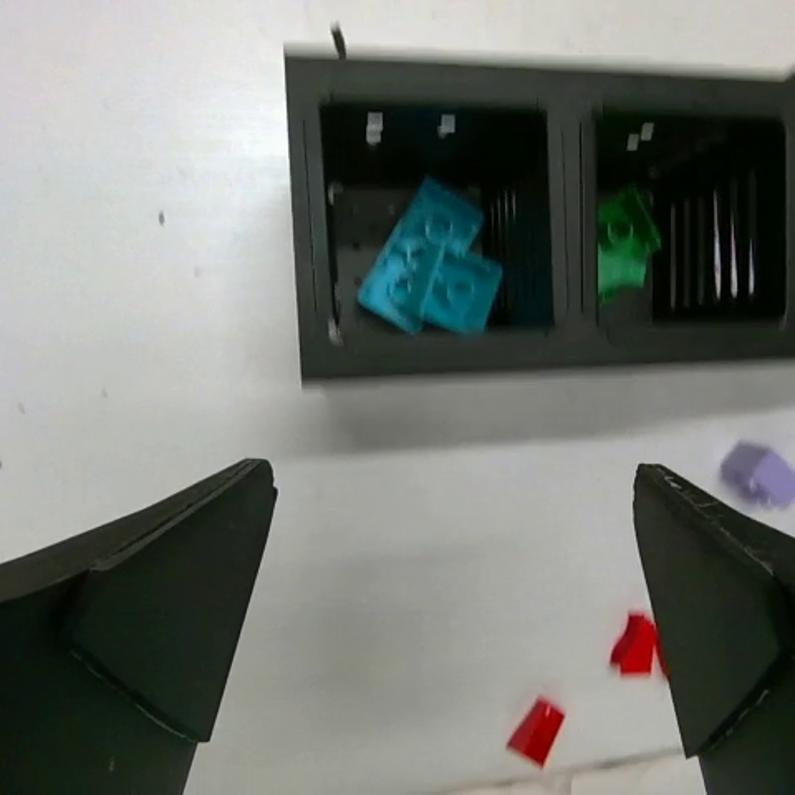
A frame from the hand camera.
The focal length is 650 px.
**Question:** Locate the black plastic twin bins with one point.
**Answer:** [452, 353]

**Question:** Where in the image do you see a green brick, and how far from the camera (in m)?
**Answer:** [625, 240], 0.317 m

